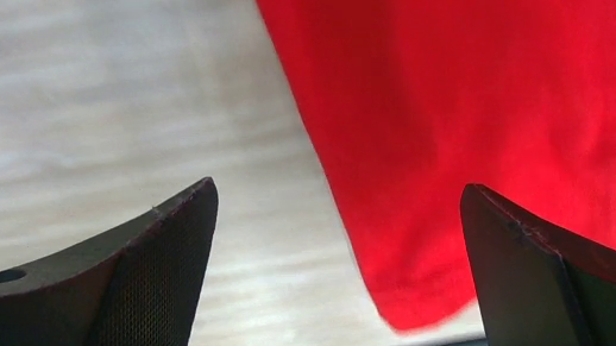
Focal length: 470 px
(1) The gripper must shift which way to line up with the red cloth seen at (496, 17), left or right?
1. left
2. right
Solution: 2
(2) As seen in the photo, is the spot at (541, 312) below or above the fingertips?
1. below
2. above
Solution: 1
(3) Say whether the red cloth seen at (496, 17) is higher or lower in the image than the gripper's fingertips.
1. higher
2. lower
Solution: 1
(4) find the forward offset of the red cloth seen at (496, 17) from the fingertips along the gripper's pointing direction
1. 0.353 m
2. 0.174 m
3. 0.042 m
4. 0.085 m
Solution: 3
